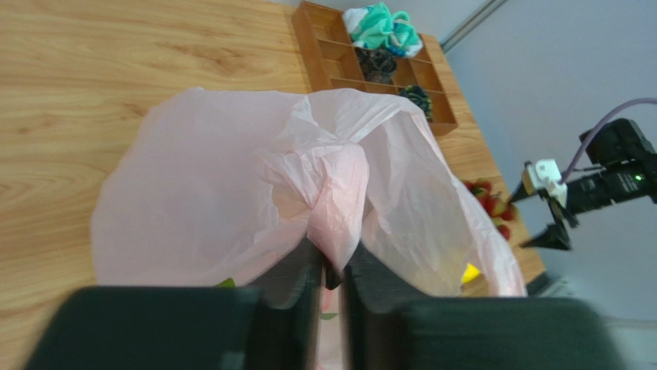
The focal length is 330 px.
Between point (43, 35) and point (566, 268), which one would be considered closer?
point (43, 35)

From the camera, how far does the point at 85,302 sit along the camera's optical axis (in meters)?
0.032

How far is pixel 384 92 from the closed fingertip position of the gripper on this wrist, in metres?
0.581

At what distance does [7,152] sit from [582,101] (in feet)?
3.393

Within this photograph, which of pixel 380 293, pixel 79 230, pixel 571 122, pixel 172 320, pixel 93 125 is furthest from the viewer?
pixel 571 122

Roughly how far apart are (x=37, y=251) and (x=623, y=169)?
29.82 inches

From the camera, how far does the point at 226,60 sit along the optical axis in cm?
53.9

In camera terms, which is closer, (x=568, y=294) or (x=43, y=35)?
(x=43, y=35)

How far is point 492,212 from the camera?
0.691m

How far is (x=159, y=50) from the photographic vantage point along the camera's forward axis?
0.482 m

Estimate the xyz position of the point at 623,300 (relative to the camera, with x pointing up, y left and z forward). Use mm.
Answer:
(-262, -675, 768)

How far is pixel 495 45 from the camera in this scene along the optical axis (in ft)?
2.965

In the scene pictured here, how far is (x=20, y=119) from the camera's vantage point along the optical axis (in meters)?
0.361

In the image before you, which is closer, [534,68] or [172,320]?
[172,320]

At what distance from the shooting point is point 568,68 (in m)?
0.785

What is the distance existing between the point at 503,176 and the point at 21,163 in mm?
992

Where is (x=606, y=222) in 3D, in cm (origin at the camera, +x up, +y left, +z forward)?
(-8.1, -63.6, 76.9)

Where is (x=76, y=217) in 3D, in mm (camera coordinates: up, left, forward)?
(-32, 278, 355)

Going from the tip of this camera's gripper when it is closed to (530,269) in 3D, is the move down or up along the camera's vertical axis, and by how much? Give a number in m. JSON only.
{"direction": "down", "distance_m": 0.177}

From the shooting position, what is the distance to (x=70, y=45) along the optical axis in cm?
41.8

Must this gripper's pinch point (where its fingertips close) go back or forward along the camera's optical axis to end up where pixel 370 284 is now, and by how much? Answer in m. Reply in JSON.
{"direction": "back", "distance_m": 0.070}

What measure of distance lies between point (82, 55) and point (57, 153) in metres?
0.142

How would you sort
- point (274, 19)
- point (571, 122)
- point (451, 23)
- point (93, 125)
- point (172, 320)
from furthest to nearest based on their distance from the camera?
1. point (451, 23)
2. point (571, 122)
3. point (274, 19)
4. point (93, 125)
5. point (172, 320)

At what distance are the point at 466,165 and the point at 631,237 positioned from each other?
39.1 centimetres

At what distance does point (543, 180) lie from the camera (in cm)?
49.6

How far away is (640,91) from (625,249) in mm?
349

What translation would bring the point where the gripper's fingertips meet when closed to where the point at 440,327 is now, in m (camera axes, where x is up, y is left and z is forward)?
(0.002, -0.013, -0.112)
